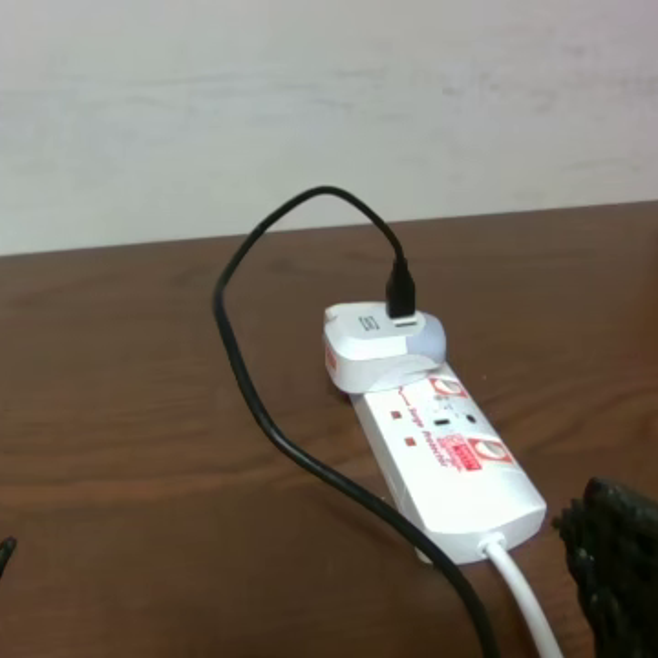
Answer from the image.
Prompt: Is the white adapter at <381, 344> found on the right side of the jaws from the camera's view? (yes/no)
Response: yes

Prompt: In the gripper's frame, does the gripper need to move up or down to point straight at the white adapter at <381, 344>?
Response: Go down.

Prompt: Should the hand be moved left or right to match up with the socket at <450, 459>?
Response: Right, judging by the image.

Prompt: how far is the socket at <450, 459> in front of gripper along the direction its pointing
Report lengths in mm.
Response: The socket at <450, 459>: 172 millimetres.

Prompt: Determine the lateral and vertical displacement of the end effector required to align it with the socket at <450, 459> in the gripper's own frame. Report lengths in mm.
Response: It's 94 millimetres to the right and 114 millimetres down in the gripper's frame.

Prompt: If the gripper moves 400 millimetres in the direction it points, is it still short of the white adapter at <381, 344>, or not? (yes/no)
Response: no

